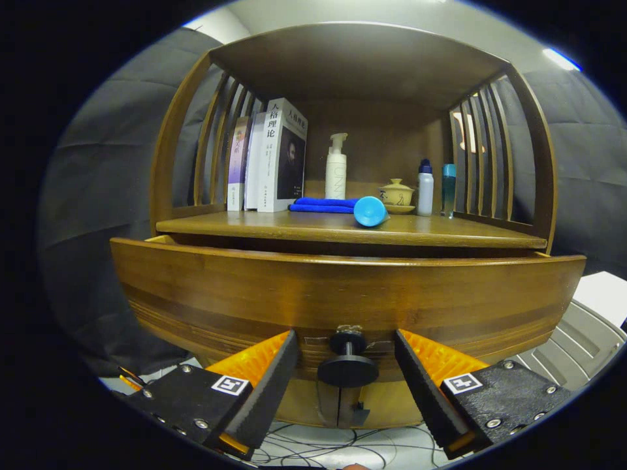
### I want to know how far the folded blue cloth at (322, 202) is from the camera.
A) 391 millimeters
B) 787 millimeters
A)

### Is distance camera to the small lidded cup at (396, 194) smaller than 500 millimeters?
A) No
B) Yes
B)

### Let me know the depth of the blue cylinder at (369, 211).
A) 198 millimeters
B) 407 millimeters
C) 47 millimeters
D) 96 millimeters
A)

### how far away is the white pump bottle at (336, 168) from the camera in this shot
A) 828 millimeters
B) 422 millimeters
B)

